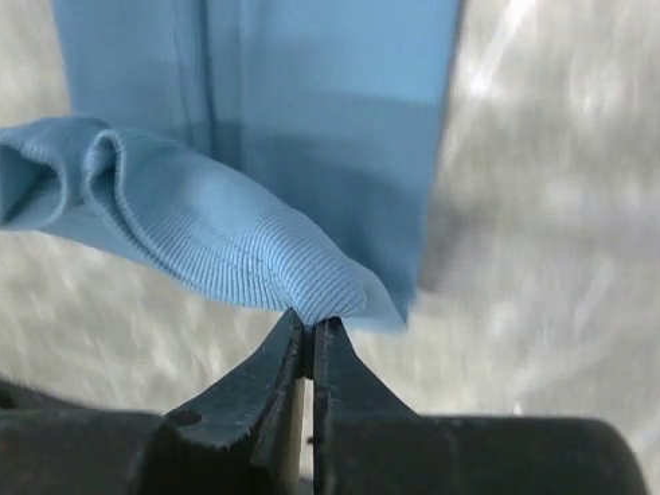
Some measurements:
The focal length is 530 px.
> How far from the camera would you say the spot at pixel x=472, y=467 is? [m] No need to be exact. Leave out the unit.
0.03
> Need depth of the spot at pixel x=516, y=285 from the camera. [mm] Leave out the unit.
214
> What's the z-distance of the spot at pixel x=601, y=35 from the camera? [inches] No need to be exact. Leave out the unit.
7
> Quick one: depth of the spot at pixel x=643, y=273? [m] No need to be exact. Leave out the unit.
0.20
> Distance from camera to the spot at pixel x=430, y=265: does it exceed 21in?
No.
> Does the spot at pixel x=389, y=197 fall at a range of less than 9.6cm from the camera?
No.
